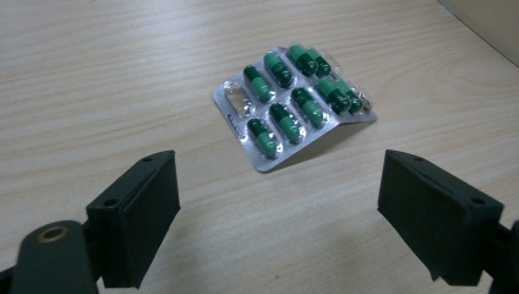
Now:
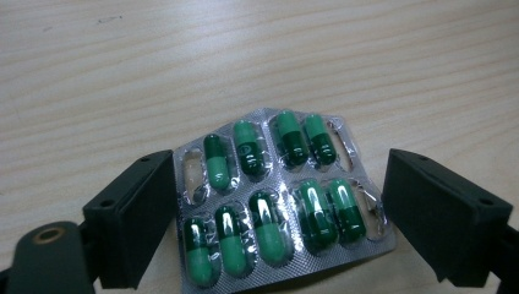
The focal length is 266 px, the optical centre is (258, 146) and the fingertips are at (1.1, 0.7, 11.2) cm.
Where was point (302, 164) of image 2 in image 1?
[313, 75]
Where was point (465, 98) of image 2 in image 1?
[400, 46]
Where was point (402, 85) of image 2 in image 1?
[360, 38]
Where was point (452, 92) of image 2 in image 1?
[391, 43]
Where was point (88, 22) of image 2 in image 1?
out of view
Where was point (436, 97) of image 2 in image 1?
[382, 45]
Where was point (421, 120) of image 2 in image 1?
[374, 57]
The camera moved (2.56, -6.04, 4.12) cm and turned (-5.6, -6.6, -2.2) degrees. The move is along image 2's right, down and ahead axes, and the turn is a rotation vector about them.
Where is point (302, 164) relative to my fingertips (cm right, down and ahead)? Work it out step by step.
Match in image 1: (313, 75)
Lens distortion: small
With the camera's turn undone = (313, 75) rotated by (5.6, 6.6, 2.2) degrees = (352, 46)
Shift in y = 46 − 164 = -118 px
Pixels from centre = 46 − 146 = -100 px
Depth = (focal length × move down − pixels from centre × move ahead) / shift = (266 × (-6.04) − (-100) × 4.12) / (-118) = (-1606.64 − (-412)) / (-118) = -1194.64 / (-118) = 10.1 cm
Right of the camera = (x − centre x) × depth / focal length = (302 − 258) × 10.1 / 266 = 1.7 cm
Down from the camera = (y − centre y) × depth / focal length = (164 − 146) × 10.1 / 266 = 0.7 cm
Offset = (right, down, depth) − fingertips = (1.7, 0.7, 10.1) − (1.1, 0.7, 11.2) = (0.6, 0.0, -1.1) cm
Would closing now pinch that exact spot? yes
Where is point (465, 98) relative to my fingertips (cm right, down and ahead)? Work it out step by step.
Match in image 1: (400, 46)
Lens distortion: small
With the camera's turn undone = (400, 46) rotated by (5.6, 6.6, 2.2) degrees = (455, 13)
Shift in y = 13 − 98 = -85 px
Pixels from centre = 13 − 146 = -133 px
Depth = (focal length × move down − pixels from centre × move ahead) / shift = (266 × (-6.04) − (-133) × 4.12) / (-85) = (-1606.64 − (-547.96)) / (-85) = -1058.68 / (-85) = 12.5 cm
Right of the camera ≈ 9.9 cm
Down from the camera ≈ -2.3 cm
Offset = (right, down, depth) − fingertips = (9.9, -2.3, 12.5) − (1.1, 0.7, 11.2) = (8.8, -3.0, 1.3) cm
Would closing now pinch that exact spot? no
